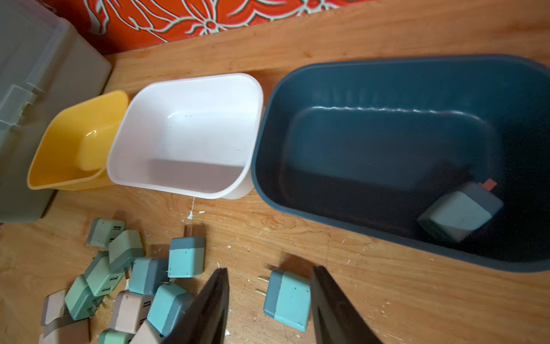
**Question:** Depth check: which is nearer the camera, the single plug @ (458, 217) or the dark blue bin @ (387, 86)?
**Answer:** The single plug.

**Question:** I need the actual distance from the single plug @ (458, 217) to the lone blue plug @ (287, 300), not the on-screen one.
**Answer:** 16.7 cm.

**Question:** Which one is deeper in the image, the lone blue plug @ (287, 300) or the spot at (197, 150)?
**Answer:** The spot at (197, 150).

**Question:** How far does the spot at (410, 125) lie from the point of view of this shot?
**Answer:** 22.8 cm.

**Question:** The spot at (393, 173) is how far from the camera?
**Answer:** 21.9 cm.

